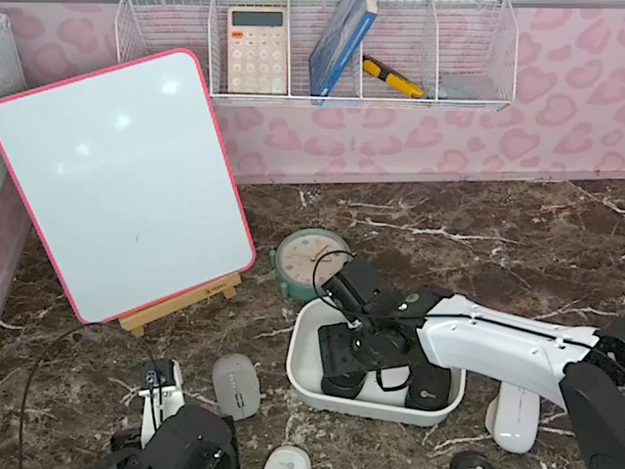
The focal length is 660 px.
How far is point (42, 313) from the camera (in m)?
1.056
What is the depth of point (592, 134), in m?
1.206
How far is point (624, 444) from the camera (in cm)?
50.4
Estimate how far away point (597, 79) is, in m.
1.115
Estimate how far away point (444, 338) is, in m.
0.650
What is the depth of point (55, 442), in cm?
91.8
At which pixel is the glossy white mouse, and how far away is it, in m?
(514, 428), 0.902 m
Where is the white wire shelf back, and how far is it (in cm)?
(293, 32), 101.2 cm
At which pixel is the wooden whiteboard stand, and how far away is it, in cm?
(136, 320), 98.3 cm
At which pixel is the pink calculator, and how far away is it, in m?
(257, 39), 0.965 m
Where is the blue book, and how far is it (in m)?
(355, 18), 0.881 m
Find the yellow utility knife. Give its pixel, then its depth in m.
(404, 86), 0.995 m
